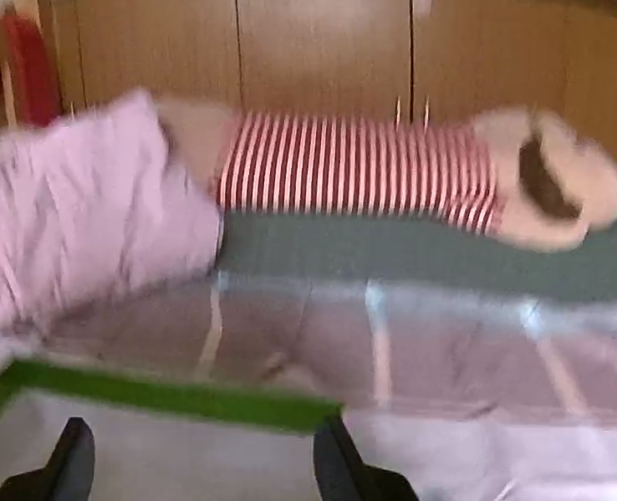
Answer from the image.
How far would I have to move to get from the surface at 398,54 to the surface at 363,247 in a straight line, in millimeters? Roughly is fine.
The distance of the surface at 398,54 from the surface at 363,247 is about 528 mm.
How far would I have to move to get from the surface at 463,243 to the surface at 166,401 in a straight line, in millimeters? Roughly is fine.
The distance of the surface at 463,243 from the surface at 166,401 is about 600 mm.
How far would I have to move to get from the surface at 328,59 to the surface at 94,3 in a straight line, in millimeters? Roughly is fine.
The distance of the surface at 328,59 from the surface at 94,3 is about 558 mm.
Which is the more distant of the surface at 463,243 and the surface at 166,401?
Ranking the surface at 463,243 and the surface at 166,401 by depth, the farther comes out as the surface at 463,243.
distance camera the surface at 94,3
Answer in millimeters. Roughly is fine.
From where the picture was taken, the surface at 94,3 is about 1032 mm away.
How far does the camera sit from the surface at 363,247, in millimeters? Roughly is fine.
From the viewpoint of this photo, the surface at 363,247 is 790 mm away.
